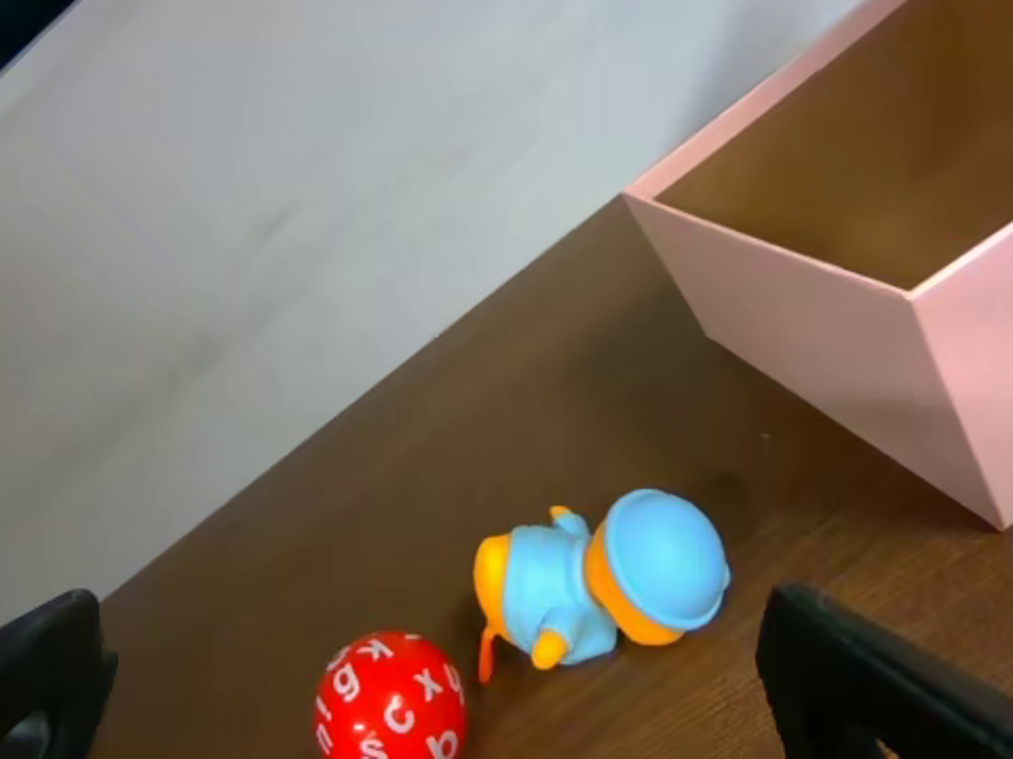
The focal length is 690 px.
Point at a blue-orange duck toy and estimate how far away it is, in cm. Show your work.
Location: (572, 582)
Edge pixels: (479, 603), (722, 552)
Size in pixels = √((722 - 479)² + (603 - 552)²) = 248 px
Real size ≈ 10.3 cm
Depth = focal length × real size / size in pixels = 690 × 10.3 / 248 = 28.7 cm
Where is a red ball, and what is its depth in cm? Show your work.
Location: (389, 692)
Edge pixels: (317, 695), (463, 695)
Size in pixels = 463 - 317 = 146 px
Real size ≈ 5.9 cm
Depth = focal length × real size / size in pixels = 690 × 5.9 / 146 = 27.9 cm
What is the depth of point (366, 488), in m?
0.518
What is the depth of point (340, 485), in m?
0.546
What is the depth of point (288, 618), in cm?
45.6
